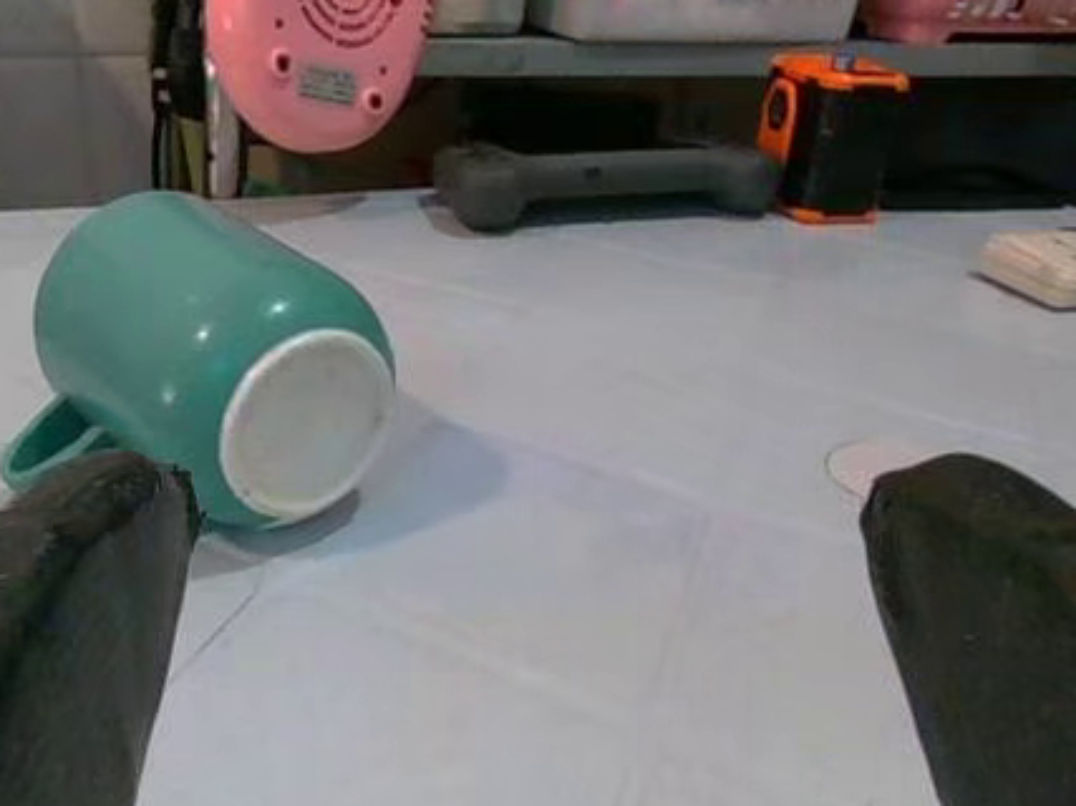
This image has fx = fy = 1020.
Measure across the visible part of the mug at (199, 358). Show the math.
Physical span ≈ 11.2 cm
Opposite edges: (33, 329), (393, 393)
Apparent span = √((393 - 33)² + (393 - 329)²) = 366 px
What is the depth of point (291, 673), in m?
0.249
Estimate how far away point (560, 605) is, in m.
0.278
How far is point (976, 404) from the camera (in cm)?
40.6
